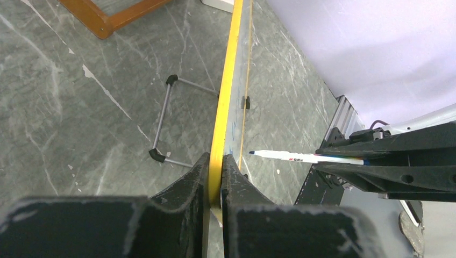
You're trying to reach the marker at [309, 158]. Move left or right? right
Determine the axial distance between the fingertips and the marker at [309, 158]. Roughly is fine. 2 in
